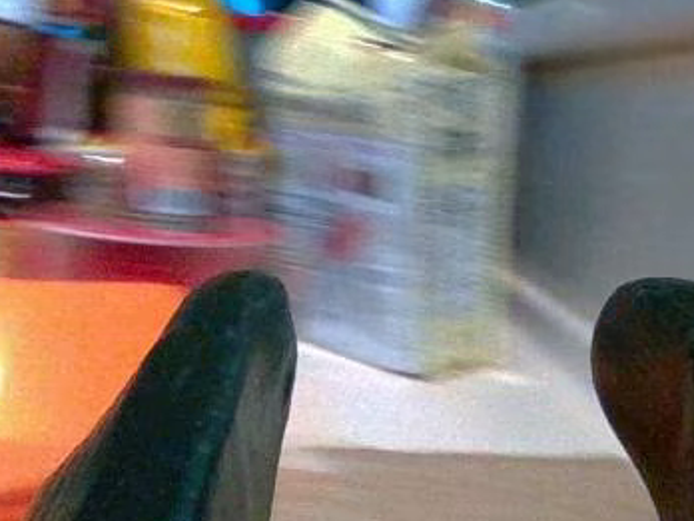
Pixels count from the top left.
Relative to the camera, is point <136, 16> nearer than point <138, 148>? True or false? False
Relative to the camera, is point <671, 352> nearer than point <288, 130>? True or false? True
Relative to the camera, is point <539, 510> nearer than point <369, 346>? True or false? True
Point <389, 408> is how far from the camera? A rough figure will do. 42 centimeters, roughly.
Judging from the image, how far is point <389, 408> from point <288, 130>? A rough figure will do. roughly 18 centimeters
